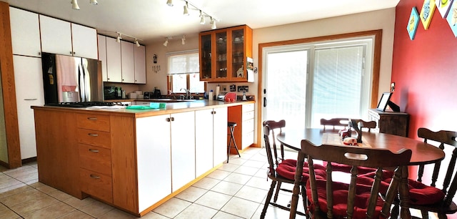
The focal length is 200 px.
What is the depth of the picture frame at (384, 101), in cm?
255.7
